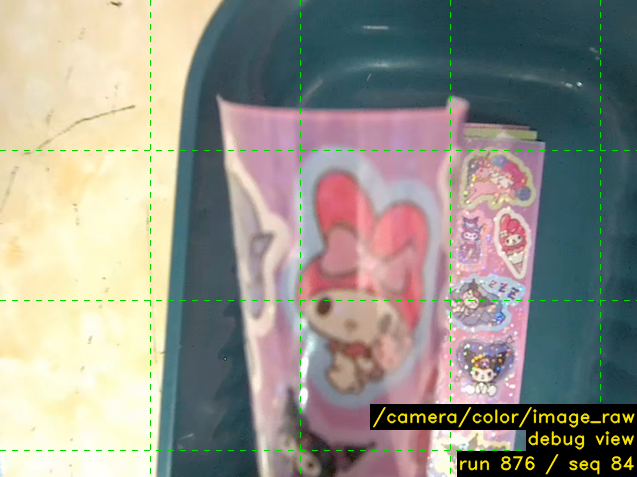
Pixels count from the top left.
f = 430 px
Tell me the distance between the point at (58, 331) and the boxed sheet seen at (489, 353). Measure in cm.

21.1

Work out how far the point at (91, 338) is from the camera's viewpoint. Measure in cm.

22.3

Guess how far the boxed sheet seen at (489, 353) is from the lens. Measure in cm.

17.4

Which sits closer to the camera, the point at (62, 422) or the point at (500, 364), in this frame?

point at (500, 364)

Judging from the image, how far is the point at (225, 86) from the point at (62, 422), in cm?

19.4

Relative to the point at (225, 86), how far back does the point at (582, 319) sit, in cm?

2.5

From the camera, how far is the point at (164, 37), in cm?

20.3

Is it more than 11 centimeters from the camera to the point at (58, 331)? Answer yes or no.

Yes

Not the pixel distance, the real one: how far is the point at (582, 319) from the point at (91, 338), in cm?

22.8

